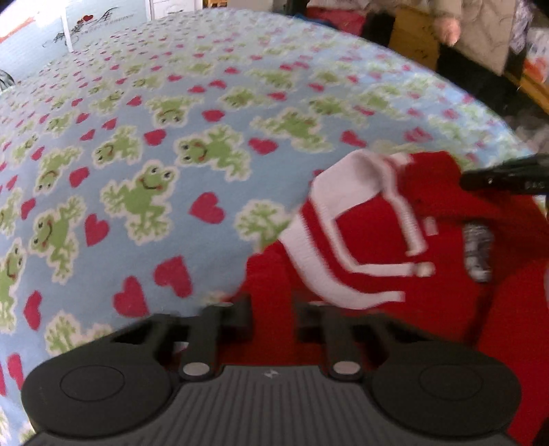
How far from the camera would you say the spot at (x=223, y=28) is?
about 62.8 centimeters
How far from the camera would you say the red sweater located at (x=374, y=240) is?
about 17.0 centimeters
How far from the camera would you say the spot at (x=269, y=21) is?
about 71.1 centimeters
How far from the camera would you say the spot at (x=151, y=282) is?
about 17.0 centimeters
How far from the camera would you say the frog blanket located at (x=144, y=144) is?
about 25.9 centimeters
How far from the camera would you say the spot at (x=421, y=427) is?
about 3.4 centimeters
